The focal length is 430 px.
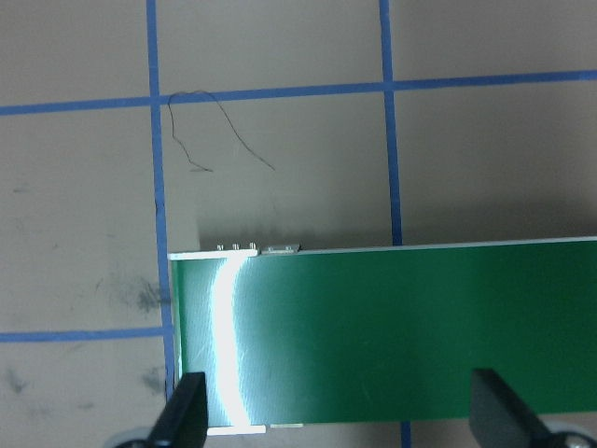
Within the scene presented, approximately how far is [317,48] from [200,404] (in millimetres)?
394

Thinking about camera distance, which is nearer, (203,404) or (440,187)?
(203,404)

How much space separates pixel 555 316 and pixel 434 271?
114 mm

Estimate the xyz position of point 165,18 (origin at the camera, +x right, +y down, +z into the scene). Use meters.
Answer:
(-0.143, -0.215, 0.451)

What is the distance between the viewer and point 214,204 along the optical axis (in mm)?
450

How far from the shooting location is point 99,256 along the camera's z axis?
453mm

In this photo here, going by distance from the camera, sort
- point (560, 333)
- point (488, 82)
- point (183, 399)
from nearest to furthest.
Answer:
point (183, 399) < point (560, 333) < point (488, 82)

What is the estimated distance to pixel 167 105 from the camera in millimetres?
451

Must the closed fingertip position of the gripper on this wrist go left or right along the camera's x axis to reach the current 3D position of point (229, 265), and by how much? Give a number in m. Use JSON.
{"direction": "left", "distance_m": 0.076}

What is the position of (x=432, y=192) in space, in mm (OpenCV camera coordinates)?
(134, -31, 444)

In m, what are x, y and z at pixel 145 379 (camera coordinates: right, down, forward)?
(-0.164, 0.164, 0.452)

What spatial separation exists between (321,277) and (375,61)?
0.23 metres

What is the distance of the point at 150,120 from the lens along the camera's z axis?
0.45 m

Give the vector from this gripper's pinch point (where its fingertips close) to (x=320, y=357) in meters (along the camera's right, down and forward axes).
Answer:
(0.004, 0.059, 0.219)

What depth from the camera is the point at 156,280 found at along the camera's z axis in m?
0.45

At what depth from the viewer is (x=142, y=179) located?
1.483ft

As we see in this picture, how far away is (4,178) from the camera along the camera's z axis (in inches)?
17.95

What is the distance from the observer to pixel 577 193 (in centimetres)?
44.1

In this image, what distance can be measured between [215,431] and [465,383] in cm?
22.3

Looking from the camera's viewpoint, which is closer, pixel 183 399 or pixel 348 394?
pixel 183 399

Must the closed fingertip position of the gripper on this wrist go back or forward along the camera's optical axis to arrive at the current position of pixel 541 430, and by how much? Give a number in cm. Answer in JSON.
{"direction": "back", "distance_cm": 5.0}

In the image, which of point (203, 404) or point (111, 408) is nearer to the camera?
point (203, 404)

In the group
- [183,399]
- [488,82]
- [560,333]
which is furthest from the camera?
[488,82]

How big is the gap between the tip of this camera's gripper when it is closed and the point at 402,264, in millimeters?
231

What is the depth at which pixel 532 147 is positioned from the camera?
0.44 m

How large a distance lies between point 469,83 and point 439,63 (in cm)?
3.7

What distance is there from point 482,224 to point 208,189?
0.29 metres
